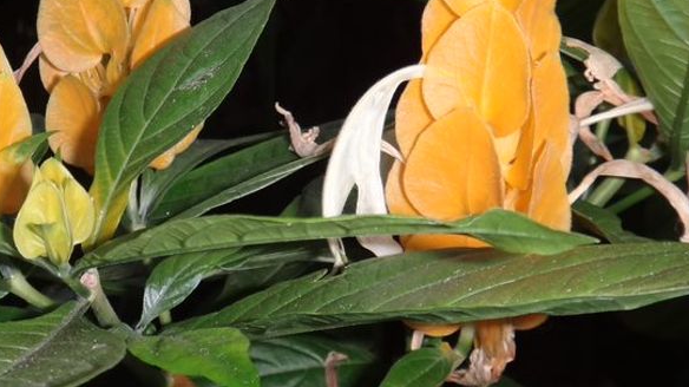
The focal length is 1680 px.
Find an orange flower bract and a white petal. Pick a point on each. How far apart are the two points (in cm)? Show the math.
Orange flower bract: at (103, 30), depth ≈ 35.3 cm
White petal: at (365, 156), depth ≈ 31.3 cm
Gap across the image ≈ 5.8 cm
Depth gap = 35.3 - 31.3 = 4.0 cm
Straight-line distance = sqrt(gap across the image^2 + depth gap^2) = sqrt(5.8^2 + 4.0^2) = 7.0 cm
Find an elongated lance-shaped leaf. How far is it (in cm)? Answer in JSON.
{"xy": [319, 228], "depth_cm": 26.9}
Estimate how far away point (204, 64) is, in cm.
33.3
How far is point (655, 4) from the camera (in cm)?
33.7
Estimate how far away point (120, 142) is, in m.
0.324
